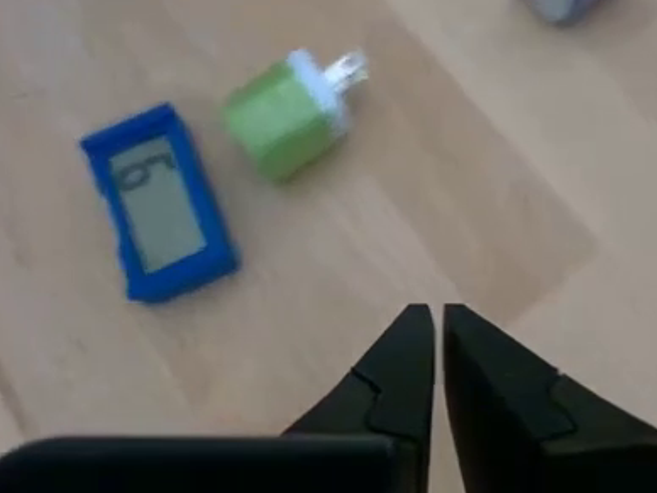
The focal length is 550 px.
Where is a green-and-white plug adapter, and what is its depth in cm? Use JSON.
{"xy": [287, 112], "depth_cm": 17.4}
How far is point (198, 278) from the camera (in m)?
0.182
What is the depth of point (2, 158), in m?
0.206
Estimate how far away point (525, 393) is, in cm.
6.8
